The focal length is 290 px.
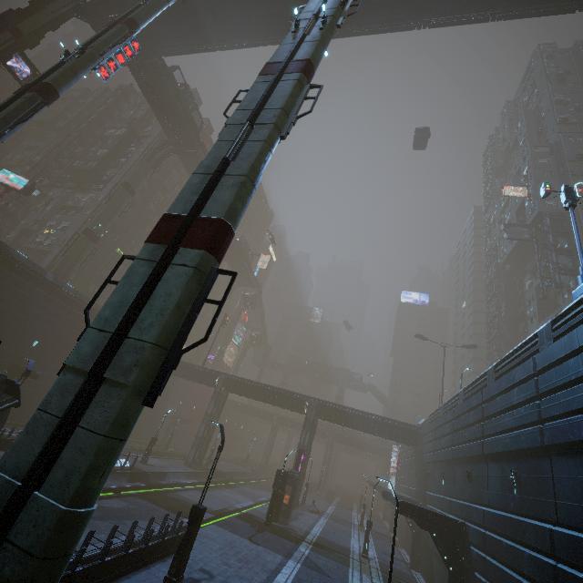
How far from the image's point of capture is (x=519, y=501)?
39.3ft

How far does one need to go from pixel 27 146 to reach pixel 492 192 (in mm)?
97172

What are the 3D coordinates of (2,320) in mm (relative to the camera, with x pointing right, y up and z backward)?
(-26898, -2669, -27109)

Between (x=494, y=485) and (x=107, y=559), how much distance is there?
1682 centimetres

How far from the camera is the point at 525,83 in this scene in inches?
2394

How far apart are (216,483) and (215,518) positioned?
16.1m

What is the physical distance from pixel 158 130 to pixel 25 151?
2988 centimetres

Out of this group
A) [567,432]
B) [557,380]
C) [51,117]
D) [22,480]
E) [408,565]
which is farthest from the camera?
[51,117]

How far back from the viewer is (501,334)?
1834 inches

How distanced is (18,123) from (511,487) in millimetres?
29589

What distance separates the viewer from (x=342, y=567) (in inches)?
757

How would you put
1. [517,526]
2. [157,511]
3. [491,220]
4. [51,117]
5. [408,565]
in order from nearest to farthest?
[517,526] < [157,511] < [408,565] < [491,220] < [51,117]

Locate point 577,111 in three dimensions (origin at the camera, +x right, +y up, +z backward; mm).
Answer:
(46837, 29413, -47656)

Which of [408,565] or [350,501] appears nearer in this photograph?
[408,565]

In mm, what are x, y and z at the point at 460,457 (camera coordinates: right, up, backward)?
(11105, -10925, -19156)

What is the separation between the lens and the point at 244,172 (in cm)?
872

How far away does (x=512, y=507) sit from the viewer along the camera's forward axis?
12.5 m

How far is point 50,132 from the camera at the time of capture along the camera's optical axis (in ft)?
207

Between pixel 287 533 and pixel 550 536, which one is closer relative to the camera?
pixel 550 536

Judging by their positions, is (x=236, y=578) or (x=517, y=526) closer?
(x=517, y=526)

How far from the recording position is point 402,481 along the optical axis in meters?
42.0

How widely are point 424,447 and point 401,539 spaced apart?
50.0ft

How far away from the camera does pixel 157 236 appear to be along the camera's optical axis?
311 inches
